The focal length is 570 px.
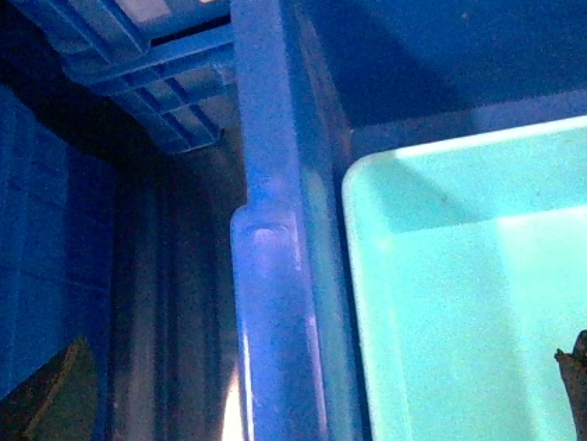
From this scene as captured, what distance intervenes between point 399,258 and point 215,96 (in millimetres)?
252

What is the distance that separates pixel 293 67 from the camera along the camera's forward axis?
17.3 cm

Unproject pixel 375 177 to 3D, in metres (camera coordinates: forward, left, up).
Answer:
(0.225, -0.032, 0.017)

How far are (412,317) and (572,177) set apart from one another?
0.10 metres

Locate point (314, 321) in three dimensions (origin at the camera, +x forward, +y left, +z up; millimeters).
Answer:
(142, -5, -25)

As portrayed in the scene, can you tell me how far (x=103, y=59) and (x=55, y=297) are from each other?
0.20 meters

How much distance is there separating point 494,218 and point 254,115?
168 millimetres

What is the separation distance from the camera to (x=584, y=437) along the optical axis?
9.9cm

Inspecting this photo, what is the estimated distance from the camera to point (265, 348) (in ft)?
0.47

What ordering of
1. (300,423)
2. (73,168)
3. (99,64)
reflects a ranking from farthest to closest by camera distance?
(73,168)
(99,64)
(300,423)

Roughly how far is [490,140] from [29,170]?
37.6cm

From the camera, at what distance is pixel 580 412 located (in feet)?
0.33

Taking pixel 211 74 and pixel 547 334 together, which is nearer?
pixel 547 334

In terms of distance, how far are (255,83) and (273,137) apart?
1.9cm

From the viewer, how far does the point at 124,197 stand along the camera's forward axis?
0.55m

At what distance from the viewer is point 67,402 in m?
0.09

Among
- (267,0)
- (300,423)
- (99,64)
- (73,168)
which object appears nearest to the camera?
(300,423)

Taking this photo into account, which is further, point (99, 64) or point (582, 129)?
point (99, 64)

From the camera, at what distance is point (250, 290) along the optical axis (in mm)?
148

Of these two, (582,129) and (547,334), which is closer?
(582,129)

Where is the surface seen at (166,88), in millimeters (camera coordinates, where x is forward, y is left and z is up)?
(449, 101, 104)

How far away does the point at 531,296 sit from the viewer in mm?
278

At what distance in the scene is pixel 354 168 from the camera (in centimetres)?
21.6
